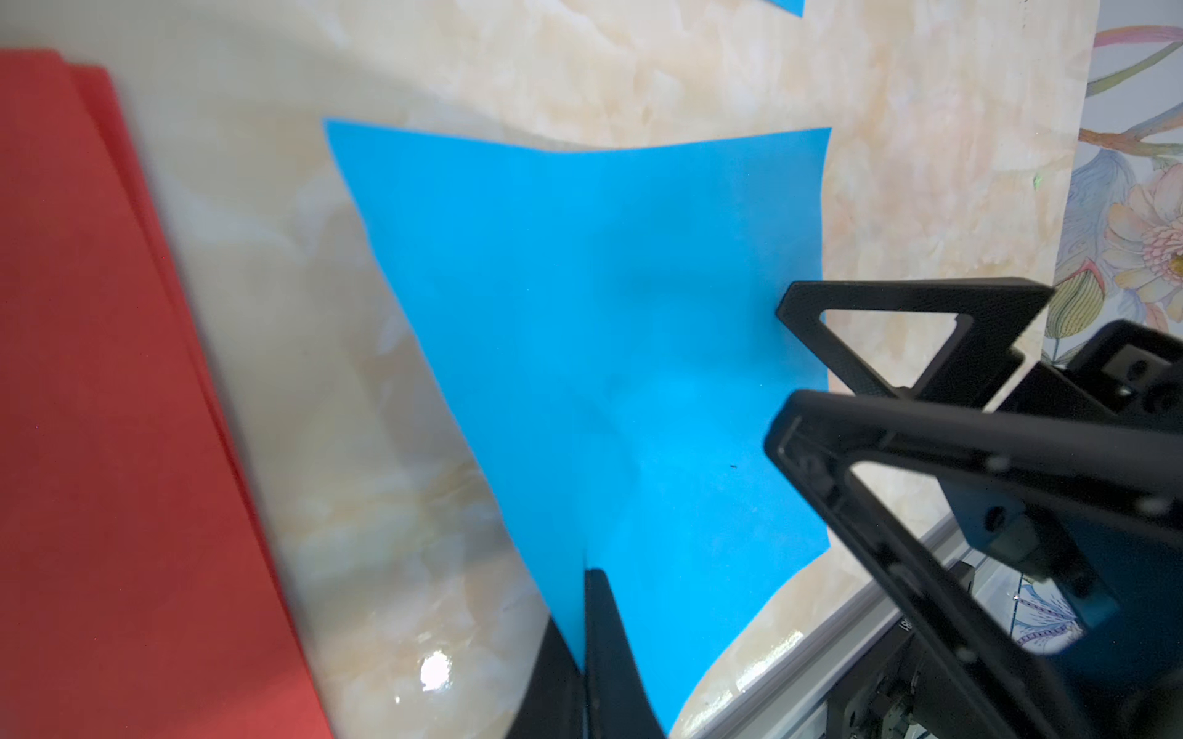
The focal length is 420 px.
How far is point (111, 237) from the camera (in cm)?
7.0
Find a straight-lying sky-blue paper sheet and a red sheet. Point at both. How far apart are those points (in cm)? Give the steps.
Straight-lying sky-blue paper sheet: at (589, 278), depth: about 11.7 cm
Red sheet: at (150, 642), depth: about 8.0 cm
Gap across the image: about 11.3 cm
Depth gap = 11.7 - 8.0 = 3.7 cm
Distance = sqrt(gap across the image^2 + depth gap^2) = sqrt(11.3^2 + 3.7^2) = 11.9 cm
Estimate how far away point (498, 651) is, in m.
0.124
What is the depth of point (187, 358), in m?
0.077
